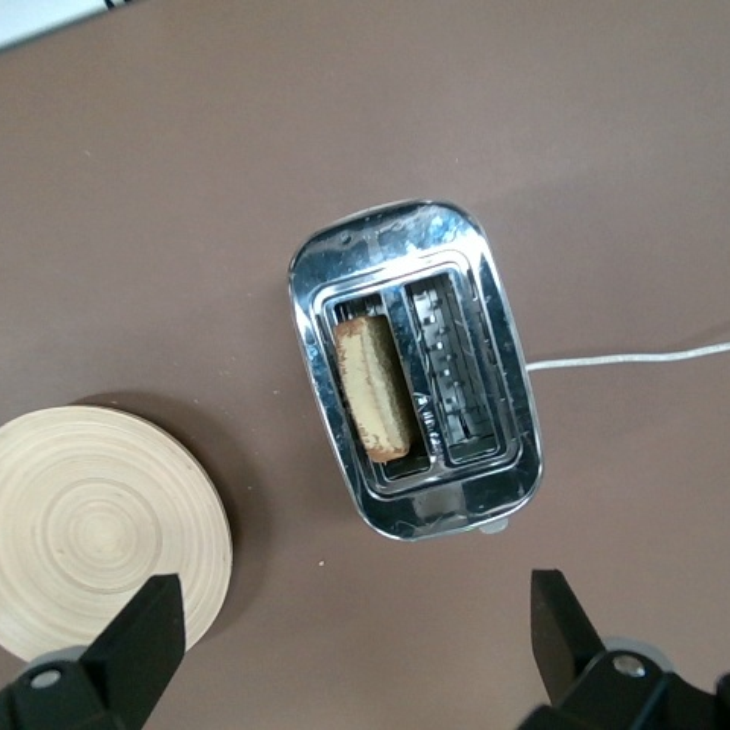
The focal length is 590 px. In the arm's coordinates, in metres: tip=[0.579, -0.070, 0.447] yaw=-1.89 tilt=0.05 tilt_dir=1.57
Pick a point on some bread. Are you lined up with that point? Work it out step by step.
Bread: at (371, 388)
Where the gripper would land: (396, 400)
Gap right in the image ≈ -0.015 m
Gap up in the image ≈ 0.016 m
Image right, in the arm's axes = (cos(yaw), sin(yaw)) = (cos(-1.89), sin(-1.89)) = (-0.314, -0.949)
Image up, in the arm's axes = (-sin(yaw), cos(yaw)) = (0.949, -0.314)
Move = gap right × image right + gap up × image up = -0.015 × (-0.314, -0.949) + 0.016 × (0.949, -0.314) = (0.020, 0.009) m
Target = tip + move = (0.579, -0.070) + (0.020, 0.009) = (0.599, -0.061) m
Distance to move = √(0.020² + 0.009²) = 0.022 m
Lined up (within 0.02 m)? 0.022 ≥ 0.02, so no
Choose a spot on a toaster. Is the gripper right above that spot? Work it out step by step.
Toaster: at (504, 403)
Where the gripper would land: (396, 400)
Gap right in the image ≈ 0.080 m
Gap up in the image ≈ -0.004 m
Image right, in the arm's axes = (cos(yaw), sin(yaw)) = (cos(-1.89), sin(-1.89)) = (-0.314, -0.949)
Image up, in the arm's axes = (-sin(yaw), cos(yaw)) = (0.949, -0.314)
Move = gap right × image right + gap up × image up = 0.080 × (-0.314, -0.949) + (-0.004) × (0.949, -0.314) = (-0.029, -0.075) m
Target = tip + move = (0.579, -0.070) + (-0.029, -0.075) = (0.550, -0.145) m
Distance to move = √((-0.029)² + (-0.075)²) = 0.080 m
Lined up (within 0.02 m)? 0.080 ≥ 0.02, so no
